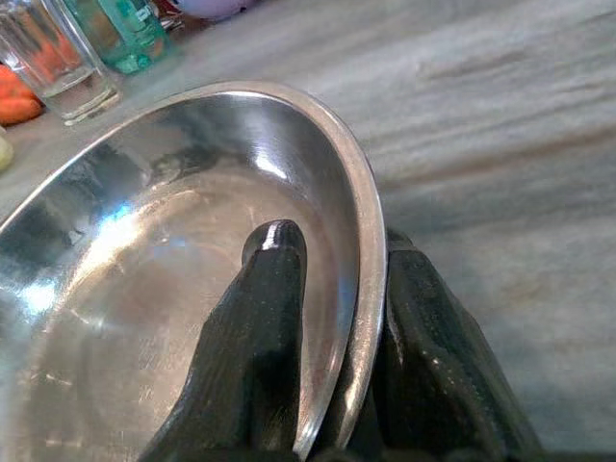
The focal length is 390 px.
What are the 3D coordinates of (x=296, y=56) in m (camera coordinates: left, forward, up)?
(0.008, 0.243, 0.106)

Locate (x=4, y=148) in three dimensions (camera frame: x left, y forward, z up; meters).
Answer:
(0.266, 0.340, 0.068)

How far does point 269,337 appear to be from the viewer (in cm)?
6.1

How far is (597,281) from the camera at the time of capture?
0.272 ft

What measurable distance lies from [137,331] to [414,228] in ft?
0.357

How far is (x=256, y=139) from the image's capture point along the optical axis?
14.6 cm

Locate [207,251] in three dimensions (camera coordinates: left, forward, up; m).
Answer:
(0.040, 0.154, -0.010)

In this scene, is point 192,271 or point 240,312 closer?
point 240,312

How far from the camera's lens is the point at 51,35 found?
1.024 ft

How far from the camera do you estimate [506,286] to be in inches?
3.35

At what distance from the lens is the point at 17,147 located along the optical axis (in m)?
0.355

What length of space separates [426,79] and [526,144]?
6.2cm

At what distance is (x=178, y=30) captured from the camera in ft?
1.370

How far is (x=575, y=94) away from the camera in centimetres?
12.3

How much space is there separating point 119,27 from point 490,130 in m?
0.367

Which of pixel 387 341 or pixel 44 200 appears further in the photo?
pixel 44 200

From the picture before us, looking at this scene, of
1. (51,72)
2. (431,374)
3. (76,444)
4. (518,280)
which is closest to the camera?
(431,374)

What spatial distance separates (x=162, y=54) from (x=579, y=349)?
40.9 centimetres

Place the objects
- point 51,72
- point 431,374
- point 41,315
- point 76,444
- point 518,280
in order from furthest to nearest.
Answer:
point 51,72, point 41,315, point 76,444, point 518,280, point 431,374

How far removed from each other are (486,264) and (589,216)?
29 mm

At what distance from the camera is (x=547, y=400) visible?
0.071 metres

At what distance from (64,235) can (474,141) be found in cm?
16.5

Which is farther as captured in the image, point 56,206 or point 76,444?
point 56,206
